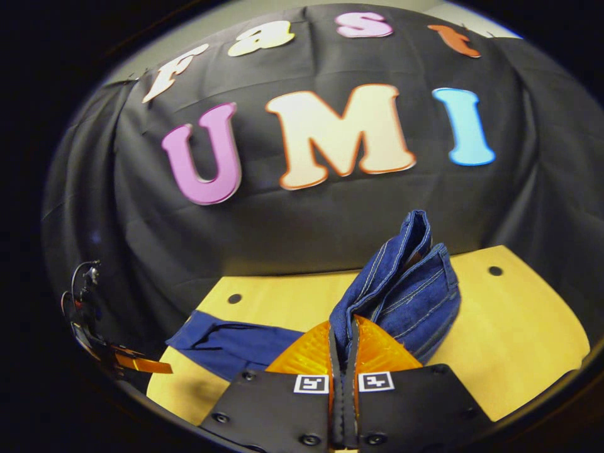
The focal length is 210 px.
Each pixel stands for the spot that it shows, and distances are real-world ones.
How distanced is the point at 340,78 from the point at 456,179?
383 millimetres

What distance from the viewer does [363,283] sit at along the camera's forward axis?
5.41 inches

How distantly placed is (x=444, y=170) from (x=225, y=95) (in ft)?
1.754

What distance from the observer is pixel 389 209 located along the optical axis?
1.475ft

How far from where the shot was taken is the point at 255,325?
15.19 inches

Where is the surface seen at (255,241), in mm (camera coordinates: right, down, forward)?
(-126, 46, 536)

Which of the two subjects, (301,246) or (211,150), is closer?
(211,150)

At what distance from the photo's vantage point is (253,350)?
0.324 metres

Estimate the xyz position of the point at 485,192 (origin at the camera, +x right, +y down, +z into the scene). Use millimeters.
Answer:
(490, -115, 374)

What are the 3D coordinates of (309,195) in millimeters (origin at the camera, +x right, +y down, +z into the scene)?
(16, -78, 453)

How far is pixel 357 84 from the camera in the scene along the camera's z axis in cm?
29.7

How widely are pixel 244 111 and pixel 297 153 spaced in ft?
0.530

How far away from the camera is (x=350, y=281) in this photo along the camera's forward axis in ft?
1.687

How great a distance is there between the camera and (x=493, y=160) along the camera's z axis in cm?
31.9

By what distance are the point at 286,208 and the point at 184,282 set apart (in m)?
0.498

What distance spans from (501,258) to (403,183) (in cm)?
43.3

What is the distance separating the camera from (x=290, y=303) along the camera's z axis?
0.482 meters

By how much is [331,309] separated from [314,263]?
16.6 centimetres

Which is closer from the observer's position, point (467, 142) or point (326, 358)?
point (326, 358)

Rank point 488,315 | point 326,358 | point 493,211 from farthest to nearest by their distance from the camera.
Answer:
point 493,211, point 488,315, point 326,358

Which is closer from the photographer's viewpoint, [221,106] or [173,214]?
[221,106]

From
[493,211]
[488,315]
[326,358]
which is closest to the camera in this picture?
[326,358]

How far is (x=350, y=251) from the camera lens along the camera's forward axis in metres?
0.532
